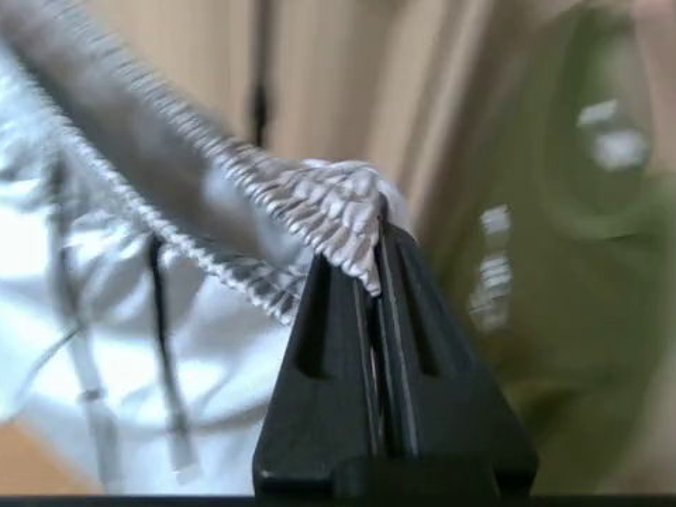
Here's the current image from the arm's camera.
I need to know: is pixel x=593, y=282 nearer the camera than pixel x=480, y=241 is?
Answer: Yes
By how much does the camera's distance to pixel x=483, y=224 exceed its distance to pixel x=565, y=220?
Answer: 16.6 centimeters
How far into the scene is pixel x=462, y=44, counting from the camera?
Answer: 53.8 centimeters
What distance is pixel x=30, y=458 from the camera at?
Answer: 107.5 centimeters
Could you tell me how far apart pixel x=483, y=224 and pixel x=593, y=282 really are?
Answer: 21.5 centimeters
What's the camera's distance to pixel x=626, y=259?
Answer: 28.4 centimeters
